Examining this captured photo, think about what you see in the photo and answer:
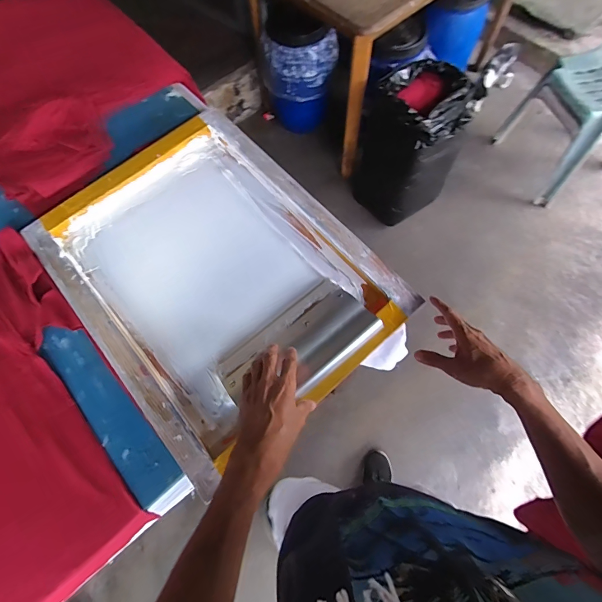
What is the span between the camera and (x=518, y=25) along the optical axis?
2.036 m

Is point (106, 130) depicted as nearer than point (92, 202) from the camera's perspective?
No

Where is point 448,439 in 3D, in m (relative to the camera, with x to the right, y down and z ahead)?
(0.572, 0.539, 1.388)

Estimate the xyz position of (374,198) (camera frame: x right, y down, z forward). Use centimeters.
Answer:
(35.8, -49.8, 173.2)

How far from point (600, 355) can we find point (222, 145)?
1722mm

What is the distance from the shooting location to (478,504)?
1.305 m

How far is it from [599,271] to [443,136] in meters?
1.049

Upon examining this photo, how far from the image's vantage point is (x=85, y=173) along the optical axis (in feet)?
2.450

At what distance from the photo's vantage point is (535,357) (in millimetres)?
1512

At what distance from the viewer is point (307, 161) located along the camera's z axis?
2.015 meters

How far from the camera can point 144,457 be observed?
1.865 ft

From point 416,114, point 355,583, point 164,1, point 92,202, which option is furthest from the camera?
point 164,1

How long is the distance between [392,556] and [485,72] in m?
2.179

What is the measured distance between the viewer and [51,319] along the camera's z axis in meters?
0.630

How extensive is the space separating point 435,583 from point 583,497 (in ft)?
0.883

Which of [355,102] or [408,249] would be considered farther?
[408,249]

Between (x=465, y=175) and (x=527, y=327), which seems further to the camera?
(x=465, y=175)

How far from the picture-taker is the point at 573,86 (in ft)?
4.796

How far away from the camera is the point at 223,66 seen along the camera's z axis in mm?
2281

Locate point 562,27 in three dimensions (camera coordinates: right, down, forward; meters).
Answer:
(1.458, -1.528, 1.994)

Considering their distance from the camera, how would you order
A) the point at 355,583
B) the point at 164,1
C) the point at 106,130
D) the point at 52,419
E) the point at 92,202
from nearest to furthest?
1. the point at 355,583
2. the point at 52,419
3. the point at 92,202
4. the point at 106,130
5. the point at 164,1

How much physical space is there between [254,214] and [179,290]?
0.205 m

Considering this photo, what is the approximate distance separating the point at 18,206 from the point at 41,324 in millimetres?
290
